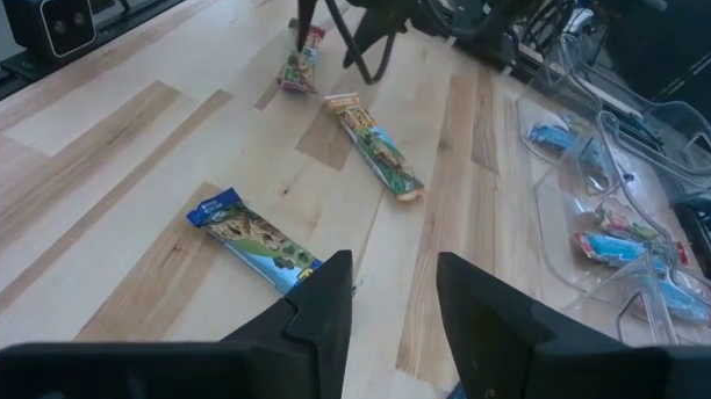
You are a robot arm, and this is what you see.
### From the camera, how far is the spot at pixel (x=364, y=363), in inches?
approx. 9.7 inches

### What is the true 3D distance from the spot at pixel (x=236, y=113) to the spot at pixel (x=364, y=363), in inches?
approx. 9.3 inches

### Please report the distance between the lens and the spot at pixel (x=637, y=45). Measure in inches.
approx. 150.1 inches

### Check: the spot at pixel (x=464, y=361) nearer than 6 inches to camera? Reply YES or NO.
YES

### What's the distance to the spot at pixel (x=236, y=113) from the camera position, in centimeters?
approx. 34.0 centimeters

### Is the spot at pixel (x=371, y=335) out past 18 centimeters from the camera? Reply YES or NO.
YES

